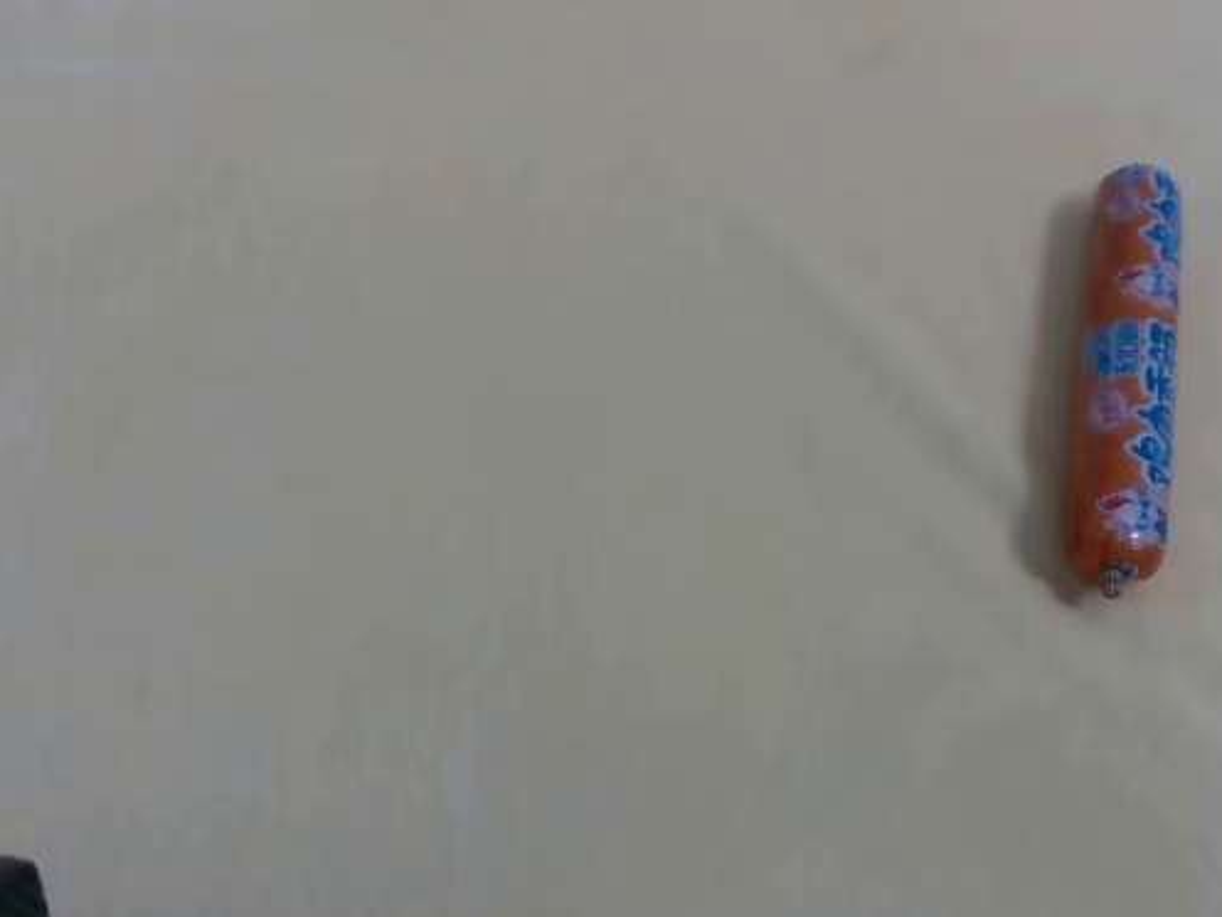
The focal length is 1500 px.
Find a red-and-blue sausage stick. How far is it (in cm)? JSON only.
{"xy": [1137, 370], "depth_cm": 43.6}
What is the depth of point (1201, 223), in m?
0.505
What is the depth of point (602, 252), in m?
0.492
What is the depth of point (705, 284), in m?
0.486
